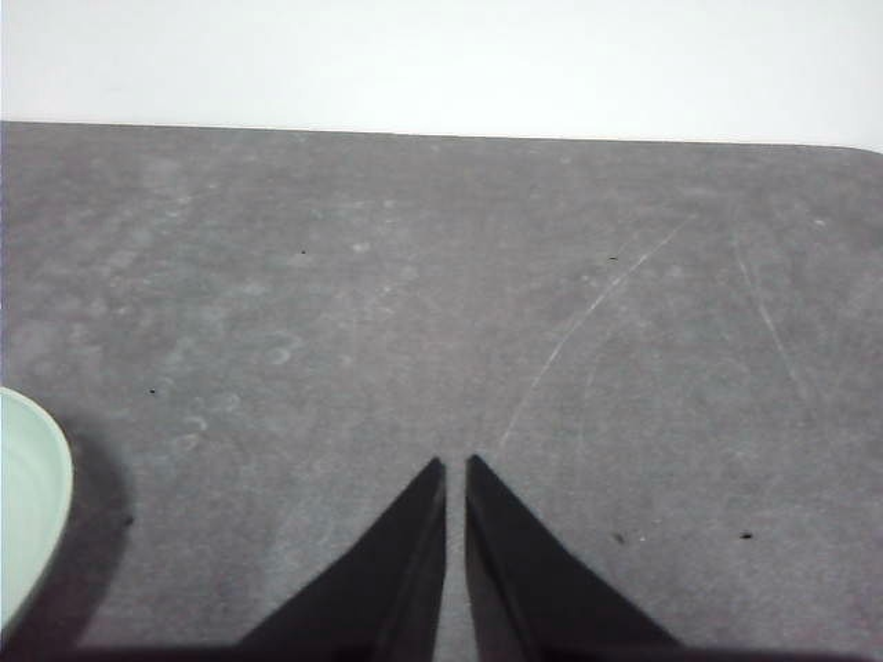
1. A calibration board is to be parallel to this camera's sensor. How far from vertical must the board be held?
About 34°
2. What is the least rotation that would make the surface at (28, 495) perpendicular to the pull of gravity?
About 24°
